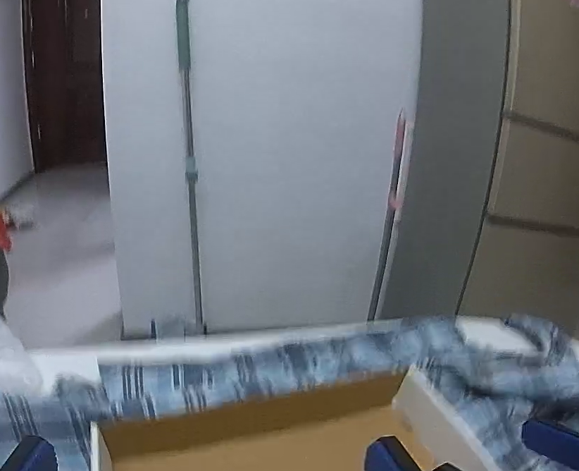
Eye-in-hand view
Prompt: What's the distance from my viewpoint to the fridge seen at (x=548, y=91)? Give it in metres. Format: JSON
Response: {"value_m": 0.86}

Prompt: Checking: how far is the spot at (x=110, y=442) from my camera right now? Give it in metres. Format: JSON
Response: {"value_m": 0.24}

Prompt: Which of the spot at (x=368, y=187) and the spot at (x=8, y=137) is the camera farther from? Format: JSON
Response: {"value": "spot at (x=8, y=137)"}

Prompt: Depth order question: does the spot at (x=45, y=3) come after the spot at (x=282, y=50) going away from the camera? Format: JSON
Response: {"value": true}

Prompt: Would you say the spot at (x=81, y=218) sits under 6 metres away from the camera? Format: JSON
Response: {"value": true}

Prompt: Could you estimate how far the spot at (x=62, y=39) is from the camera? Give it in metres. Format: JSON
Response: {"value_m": 3.16}

